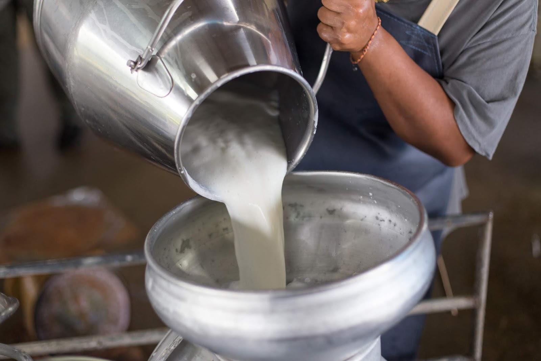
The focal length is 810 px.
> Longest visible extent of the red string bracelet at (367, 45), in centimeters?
6.5 cm
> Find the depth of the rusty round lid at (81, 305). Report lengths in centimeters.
163.9 cm
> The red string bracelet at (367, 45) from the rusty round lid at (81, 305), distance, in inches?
36.3 in
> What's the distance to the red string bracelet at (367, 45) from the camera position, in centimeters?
98.5 cm
